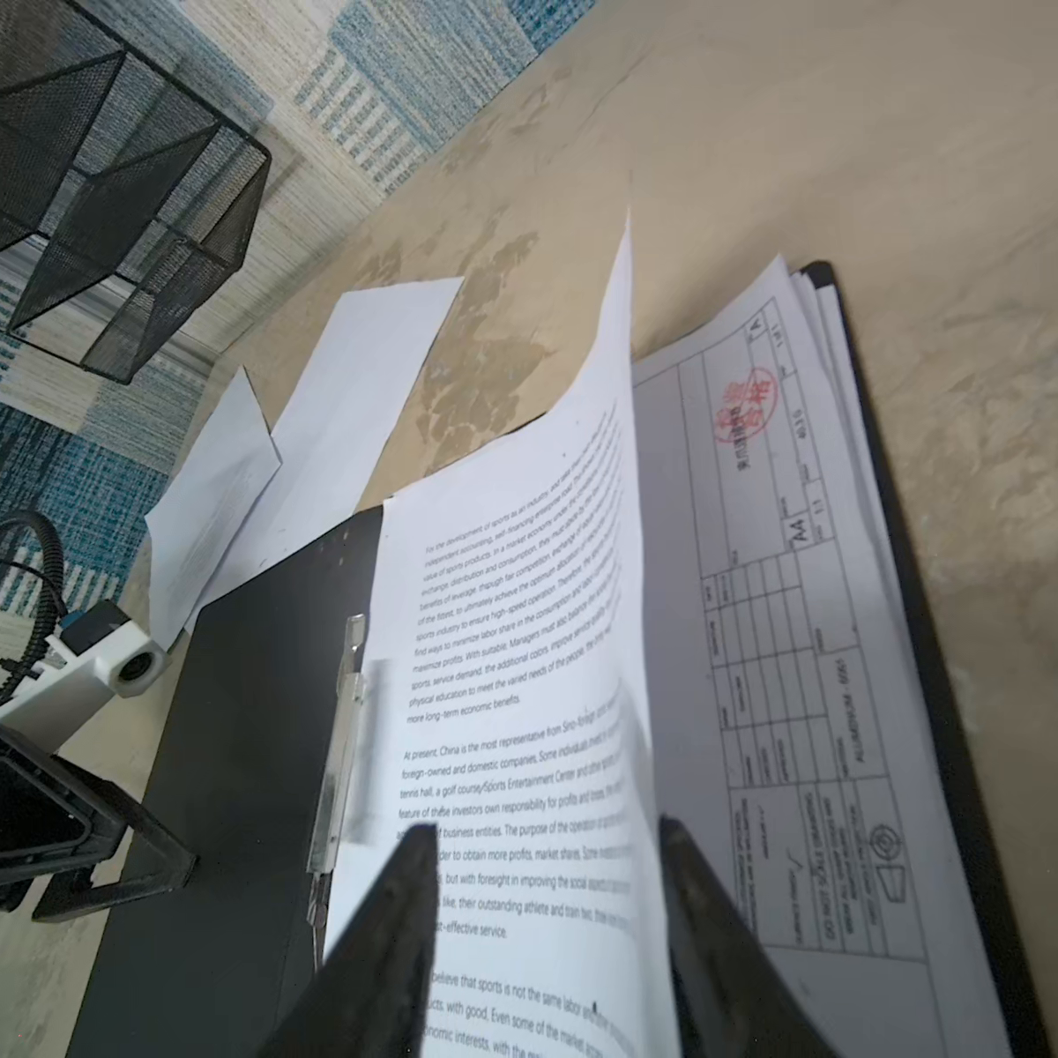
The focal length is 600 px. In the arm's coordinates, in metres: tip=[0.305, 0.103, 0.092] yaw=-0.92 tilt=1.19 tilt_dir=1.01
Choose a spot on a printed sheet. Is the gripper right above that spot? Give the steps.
Printed sheet: at (532, 642)
Spot straight below the gripper: (749, 889)
Gap right in the picture: about -0.065 m
Gap up in the picture: about 0.076 m
Picture right, in the arm's axes = (cos(yaw), sin(yaw)) = (cos(-0.92), sin(-0.92)) = (0.606, -0.796)
Picture up, in the arm's axes = (-sin(yaw), cos(yaw)) = (0.796, 0.606)
Move = gap right * picture right + gap up * picture up = -0.065 * (0.606, -0.796) + 0.076 * (0.796, 0.606) = (0.021, 0.098) m
New position = tip + move = (0.305, 0.103) + (0.021, 0.098) = (0.326, 0.201) m
Distance to move = sqrt(0.021^2 + 0.098^2) = 0.100 m
Lined up (within 0.02 m)? 0.100 >= 0.02, so no
